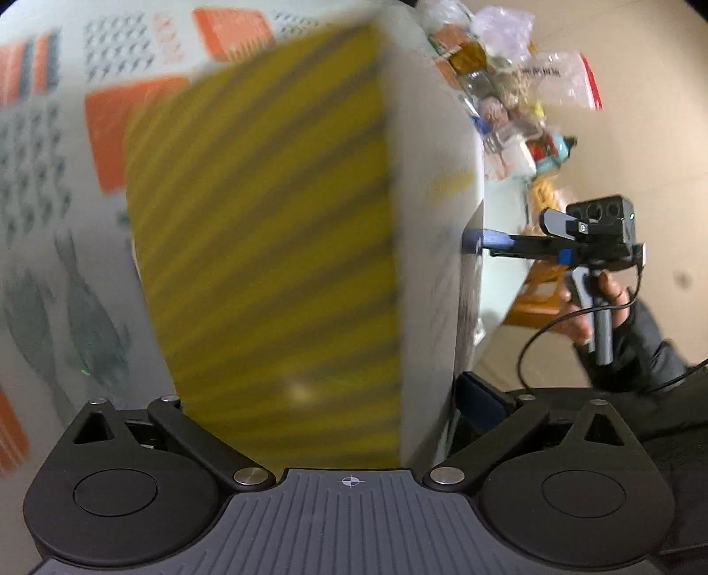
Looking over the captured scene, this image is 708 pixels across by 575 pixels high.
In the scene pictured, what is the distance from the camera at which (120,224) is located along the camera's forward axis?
185 millimetres

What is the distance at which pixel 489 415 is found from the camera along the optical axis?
0.351 ft

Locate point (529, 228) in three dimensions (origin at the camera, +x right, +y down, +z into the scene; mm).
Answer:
(435, -185, 710)

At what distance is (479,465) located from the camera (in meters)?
0.063

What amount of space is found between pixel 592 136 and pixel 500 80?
1.037 feet

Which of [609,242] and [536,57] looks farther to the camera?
[536,57]

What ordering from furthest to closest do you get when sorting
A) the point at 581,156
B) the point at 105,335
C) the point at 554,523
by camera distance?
the point at 581,156 > the point at 105,335 > the point at 554,523

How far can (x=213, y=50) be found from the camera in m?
0.250

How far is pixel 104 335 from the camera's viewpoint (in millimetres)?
169

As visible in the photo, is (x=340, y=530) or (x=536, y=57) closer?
(x=340, y=530)

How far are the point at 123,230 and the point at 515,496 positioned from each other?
248 millimetres

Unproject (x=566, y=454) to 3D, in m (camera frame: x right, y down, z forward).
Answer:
(0.051, 0.035, 0.060)

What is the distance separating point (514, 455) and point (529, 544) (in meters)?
0.033

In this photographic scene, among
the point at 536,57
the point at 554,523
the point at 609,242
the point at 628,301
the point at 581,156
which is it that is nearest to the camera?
the point at 554,523

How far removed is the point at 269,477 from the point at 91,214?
8.55 inches

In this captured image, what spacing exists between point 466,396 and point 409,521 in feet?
0.285

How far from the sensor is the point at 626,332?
0.906 feet

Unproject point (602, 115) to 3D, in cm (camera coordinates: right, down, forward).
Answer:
(69.4, -52.0, 60.1)

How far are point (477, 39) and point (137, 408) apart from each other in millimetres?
908

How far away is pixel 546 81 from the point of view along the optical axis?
1.935 feet

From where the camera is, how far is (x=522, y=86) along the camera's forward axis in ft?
2.051

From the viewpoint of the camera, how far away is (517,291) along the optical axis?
0.599 meters

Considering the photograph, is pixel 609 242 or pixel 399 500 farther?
pixel 609 242
